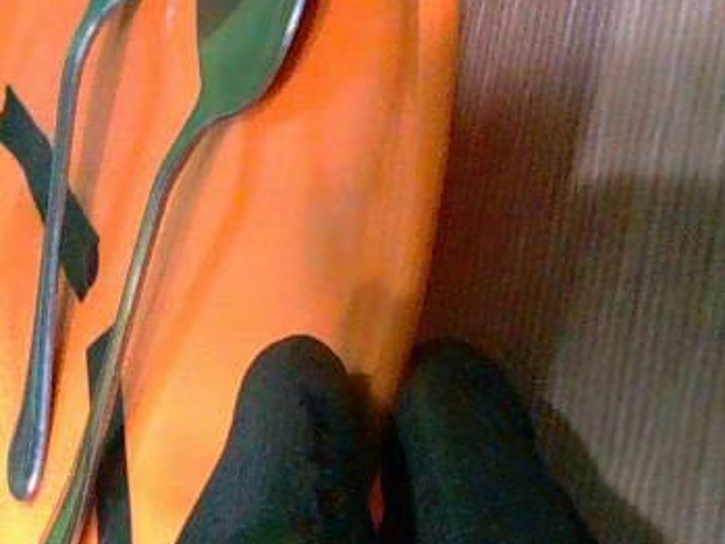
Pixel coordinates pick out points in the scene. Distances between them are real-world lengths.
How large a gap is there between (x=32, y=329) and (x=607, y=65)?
149 millimetres

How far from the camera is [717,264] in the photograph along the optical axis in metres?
0.084

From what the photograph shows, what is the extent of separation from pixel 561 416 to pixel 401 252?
0.083 feet

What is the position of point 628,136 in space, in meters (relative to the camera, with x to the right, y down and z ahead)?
(0.029, -0.015, 0.094)

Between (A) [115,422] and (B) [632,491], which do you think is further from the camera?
(A) [115,422]

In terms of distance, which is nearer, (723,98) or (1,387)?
(723,98)

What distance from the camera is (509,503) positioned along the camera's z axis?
6.9 centimetres

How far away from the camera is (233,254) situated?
0.131 m

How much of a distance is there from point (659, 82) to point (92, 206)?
0.126 metres

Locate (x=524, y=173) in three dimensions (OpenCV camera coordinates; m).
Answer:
(0.019, -0.012, 0.102)

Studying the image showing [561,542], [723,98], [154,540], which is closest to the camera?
[561,542]

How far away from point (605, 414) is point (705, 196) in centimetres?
2.4

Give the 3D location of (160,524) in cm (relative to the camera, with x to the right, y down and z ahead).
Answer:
(-3.3, 4.2, 13.4)

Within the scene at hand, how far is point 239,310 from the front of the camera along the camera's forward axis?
127 millimetres

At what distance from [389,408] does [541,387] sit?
0.019 metres

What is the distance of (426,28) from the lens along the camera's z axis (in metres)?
0.094

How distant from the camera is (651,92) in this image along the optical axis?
0.093 m

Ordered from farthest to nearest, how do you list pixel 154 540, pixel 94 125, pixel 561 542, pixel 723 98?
1. pixel 94 125
2. pixel 154 540
3. pixel 723 98
4. pixel 561 542

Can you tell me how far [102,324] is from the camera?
0.166 m

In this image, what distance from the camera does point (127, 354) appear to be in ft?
0.506

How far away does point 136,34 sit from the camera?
170 mm

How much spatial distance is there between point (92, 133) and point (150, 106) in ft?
0.098

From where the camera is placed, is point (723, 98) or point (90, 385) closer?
point (723, 98)
